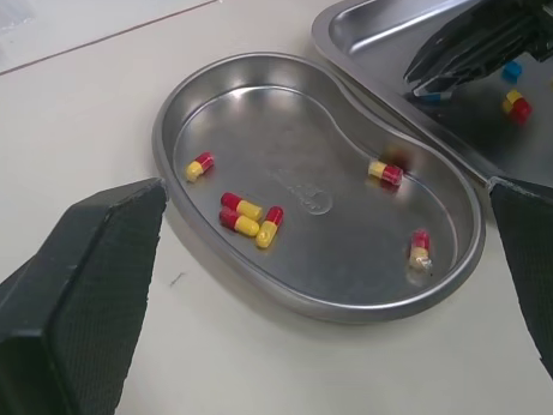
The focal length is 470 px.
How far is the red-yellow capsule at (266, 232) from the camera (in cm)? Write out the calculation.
Actual size ≈ 2.1 cm
Opposite edges: (259, 247), (279, 207)
Apparent size = √((279 − 259)² + (247 − 207)²) = 45 px
Distance = focal length × actual size / apparent size = 470 × 2.1 / 45 = 21.9 cm
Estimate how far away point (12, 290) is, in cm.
6.1
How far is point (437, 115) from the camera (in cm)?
28.3
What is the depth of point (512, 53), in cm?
27.3
